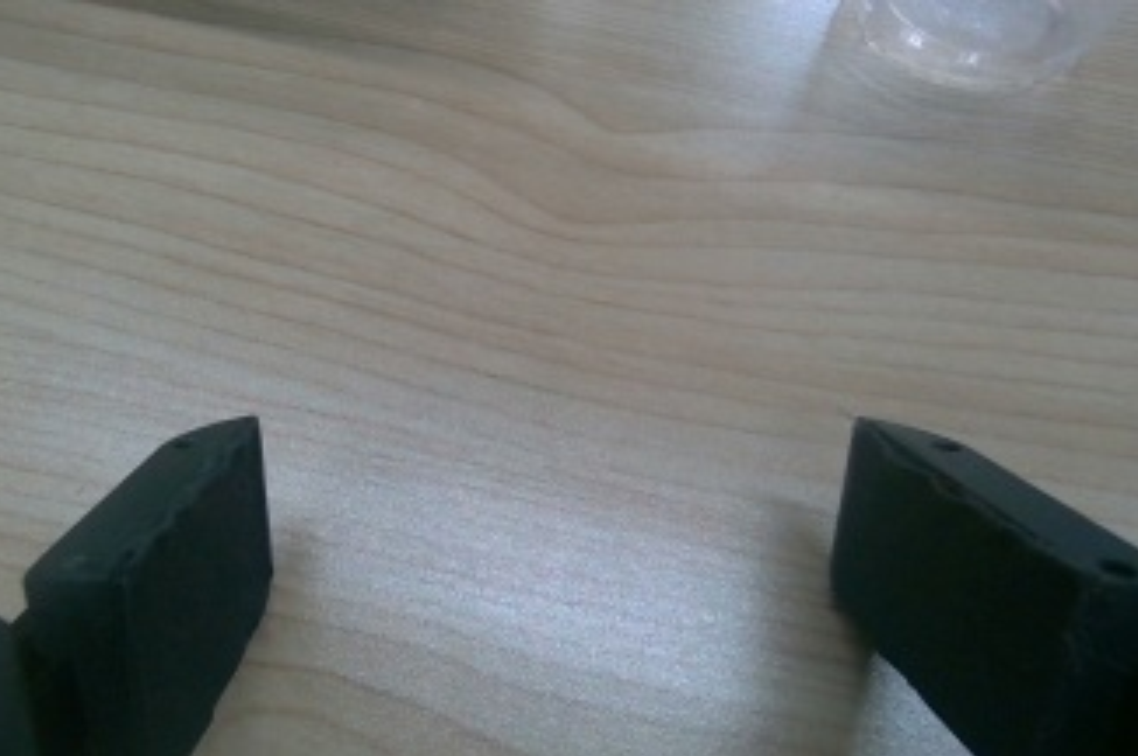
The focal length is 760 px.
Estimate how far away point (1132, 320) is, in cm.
12.4
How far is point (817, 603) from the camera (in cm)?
10.2
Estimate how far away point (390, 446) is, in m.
0.114
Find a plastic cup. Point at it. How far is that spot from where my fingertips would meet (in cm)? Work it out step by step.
Where the fingertips would meet: pixel (545, 463), depth ≈ 11.2 cm
Plastic cup: pixel (985, 43), depth ≈ 15.6 cm
Forward = object depth - fingertip depth = 15.6 - 11.2 = 4.4 cm
Right of the fingertips ≈ 9.4 cm
Down from the fingertips ≈ -8.4 cm
Straight-line distance = √(forward² + right² + down²) = √(4.4² + 9.4² + (-8.4)²) = 13.4 cm
